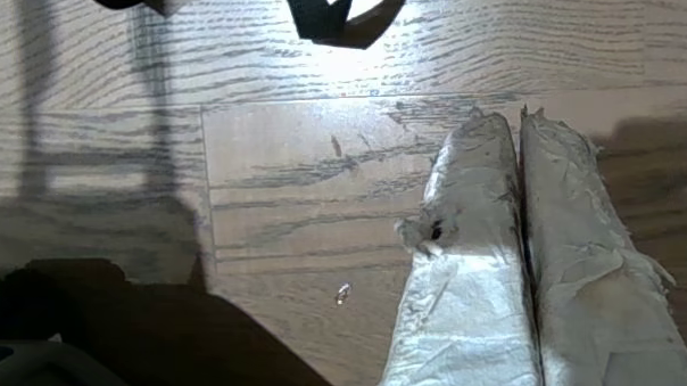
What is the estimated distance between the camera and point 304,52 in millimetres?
540

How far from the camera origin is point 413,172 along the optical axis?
53.8 cm

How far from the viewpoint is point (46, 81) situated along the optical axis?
0.577 metres

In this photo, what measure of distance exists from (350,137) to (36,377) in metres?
0.261

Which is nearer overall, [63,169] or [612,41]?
[612,41]

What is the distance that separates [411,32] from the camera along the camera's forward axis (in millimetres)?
523

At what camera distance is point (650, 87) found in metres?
0.497

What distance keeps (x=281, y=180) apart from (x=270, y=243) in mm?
49

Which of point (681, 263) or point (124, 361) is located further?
point (124, 361)

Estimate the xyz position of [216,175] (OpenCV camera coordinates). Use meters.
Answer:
(-0.091, -0.012, 0.566)

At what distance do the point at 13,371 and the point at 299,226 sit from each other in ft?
0.775

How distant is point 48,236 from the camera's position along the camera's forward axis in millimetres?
597

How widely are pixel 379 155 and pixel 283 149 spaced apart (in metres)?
0.071

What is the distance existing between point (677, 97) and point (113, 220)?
42.8 cm

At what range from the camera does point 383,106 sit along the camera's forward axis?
0.535m

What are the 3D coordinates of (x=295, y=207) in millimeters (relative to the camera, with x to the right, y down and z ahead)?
(-34, 11, 559)

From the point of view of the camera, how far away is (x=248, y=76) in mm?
550

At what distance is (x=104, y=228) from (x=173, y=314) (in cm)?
8.4

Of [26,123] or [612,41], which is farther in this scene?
[26,123]

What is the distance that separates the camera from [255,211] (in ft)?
1.852

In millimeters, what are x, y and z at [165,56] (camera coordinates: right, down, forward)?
(-127, -99, 558)
